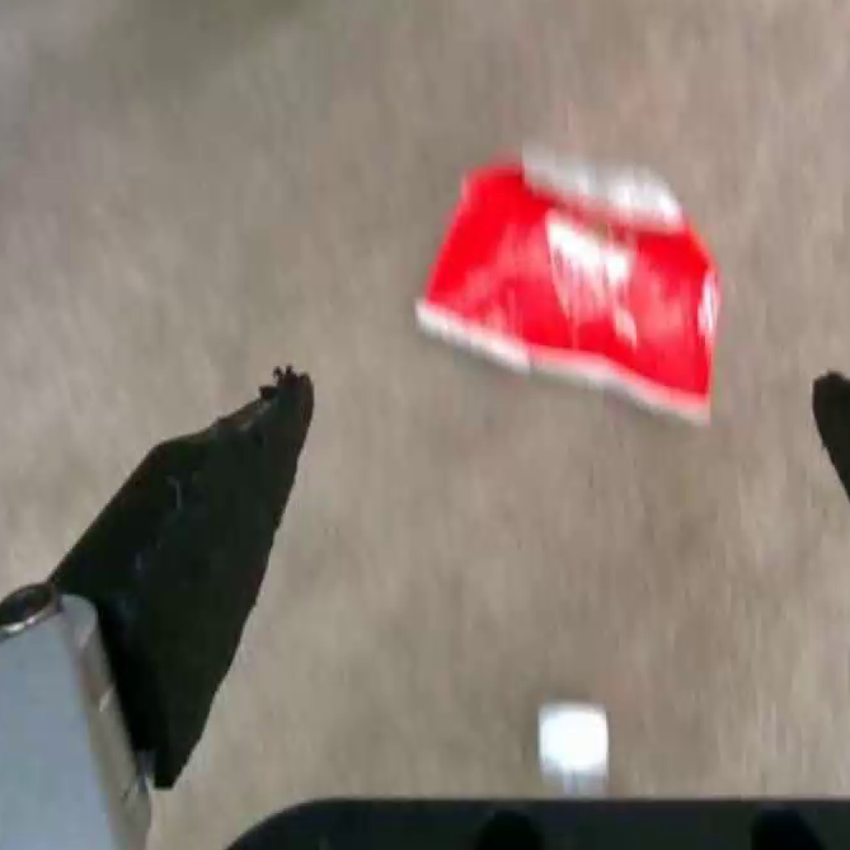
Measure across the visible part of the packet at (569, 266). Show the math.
Physical size ≈ 15.4 cm
Opposite edges: (446, 229), (720, 312)
Size in the image = √((720 − 446)² + (312 − 229)²) = 286 px
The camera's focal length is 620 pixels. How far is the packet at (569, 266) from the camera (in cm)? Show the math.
Distance from the camera = focal length × physical size ÷ size in the image = 620 × 15.4 ÷ 286 = 33.4 cm
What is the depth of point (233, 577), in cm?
9.3
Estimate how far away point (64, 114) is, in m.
0.346
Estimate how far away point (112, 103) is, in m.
0.352
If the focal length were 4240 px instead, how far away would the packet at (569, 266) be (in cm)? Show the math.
Distance from the camera = focal length × physical size ÷ size in the image = 4240 × 15.4 ÷ 286 = 228.3 cm
